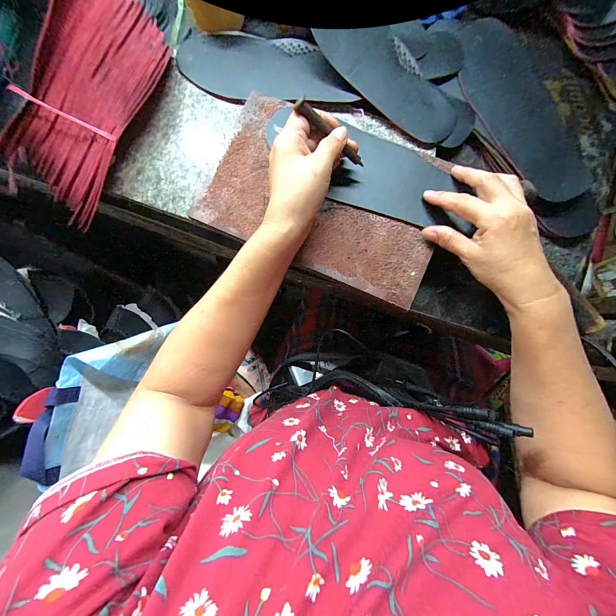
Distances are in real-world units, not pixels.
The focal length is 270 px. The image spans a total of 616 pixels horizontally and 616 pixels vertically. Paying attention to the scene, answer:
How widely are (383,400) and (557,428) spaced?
0.16 meters

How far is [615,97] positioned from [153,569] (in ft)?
2.19

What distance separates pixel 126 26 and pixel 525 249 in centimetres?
52.3

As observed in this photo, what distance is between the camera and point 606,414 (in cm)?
24.8

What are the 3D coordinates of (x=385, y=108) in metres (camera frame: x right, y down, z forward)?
(0.098, -0.251, 0.339)

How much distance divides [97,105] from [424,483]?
0.52 metres

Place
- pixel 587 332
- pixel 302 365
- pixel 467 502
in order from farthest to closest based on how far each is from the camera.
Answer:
pixel 302 365 → pixel 587 332 → pixel 467 502

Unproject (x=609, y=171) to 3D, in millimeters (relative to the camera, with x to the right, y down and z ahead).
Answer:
(380, -172, 339)

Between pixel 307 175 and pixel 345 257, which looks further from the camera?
pixel 345 257

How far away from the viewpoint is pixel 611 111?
34.9 cm

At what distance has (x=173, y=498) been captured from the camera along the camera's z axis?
0.599ft

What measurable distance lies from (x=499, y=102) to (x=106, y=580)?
1.858 ft

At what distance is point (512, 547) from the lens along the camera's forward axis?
17.9cm

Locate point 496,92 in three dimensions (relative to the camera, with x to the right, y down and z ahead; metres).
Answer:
(0.243, -0.279, 0.348)

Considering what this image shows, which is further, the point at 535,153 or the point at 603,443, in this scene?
the point at 535,153

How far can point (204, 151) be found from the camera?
0.35 metres

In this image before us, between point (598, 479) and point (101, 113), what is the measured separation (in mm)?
628

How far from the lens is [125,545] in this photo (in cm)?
14.5

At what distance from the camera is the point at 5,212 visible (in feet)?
1.70

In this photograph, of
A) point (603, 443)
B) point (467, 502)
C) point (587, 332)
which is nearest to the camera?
point (467, 502)

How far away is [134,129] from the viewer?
35.9cm

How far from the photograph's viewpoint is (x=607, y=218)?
0.89m

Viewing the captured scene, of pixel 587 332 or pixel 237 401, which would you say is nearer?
pixel 587 332
